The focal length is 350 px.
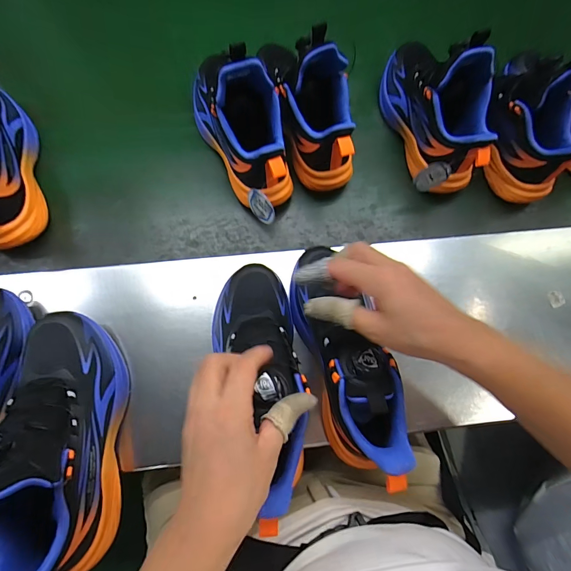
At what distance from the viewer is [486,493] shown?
89.0 cm

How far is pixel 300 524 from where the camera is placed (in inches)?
12.71

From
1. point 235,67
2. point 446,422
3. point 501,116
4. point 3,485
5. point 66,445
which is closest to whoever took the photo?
point 3,485

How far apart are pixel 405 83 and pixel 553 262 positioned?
1.053 ft

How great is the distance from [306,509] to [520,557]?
776mm

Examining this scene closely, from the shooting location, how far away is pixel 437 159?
0.45 metres

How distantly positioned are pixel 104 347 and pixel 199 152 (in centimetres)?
30.7

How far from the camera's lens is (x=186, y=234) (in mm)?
472

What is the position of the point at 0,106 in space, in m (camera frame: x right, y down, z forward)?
(-0.375, -0.236, 0.458)

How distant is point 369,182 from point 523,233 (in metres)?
0.22

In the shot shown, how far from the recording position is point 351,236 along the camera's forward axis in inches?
19.13

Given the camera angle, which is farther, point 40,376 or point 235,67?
point 235,67

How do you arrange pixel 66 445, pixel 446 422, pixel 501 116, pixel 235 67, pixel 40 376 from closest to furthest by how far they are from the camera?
pixel 66 445 < pixel 40 376 < pixel 235 67 < pixel 446 422 < pixel 501 116

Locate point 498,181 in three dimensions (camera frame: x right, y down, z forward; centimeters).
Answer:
(30.9, -15.1, 50.4)

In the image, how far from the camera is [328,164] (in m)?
0.44

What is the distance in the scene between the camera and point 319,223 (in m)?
0.49

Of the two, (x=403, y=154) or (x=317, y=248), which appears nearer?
(x=317, y=248)

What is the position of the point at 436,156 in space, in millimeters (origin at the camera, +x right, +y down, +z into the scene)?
(199, -171, 459)

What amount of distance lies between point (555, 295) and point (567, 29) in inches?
33.82

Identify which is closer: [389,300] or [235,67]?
[389,300]

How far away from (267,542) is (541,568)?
769 millimetres

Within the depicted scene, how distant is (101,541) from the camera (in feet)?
1.08

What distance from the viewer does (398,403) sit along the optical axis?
1.071 feet
